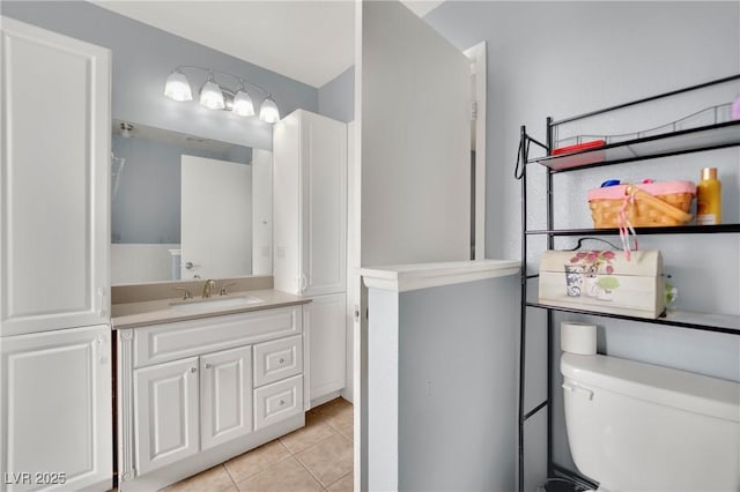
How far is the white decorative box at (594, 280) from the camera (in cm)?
92.0
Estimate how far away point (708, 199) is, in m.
0.831
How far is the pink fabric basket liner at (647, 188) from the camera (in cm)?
87.5
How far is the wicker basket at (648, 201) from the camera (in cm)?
87.6
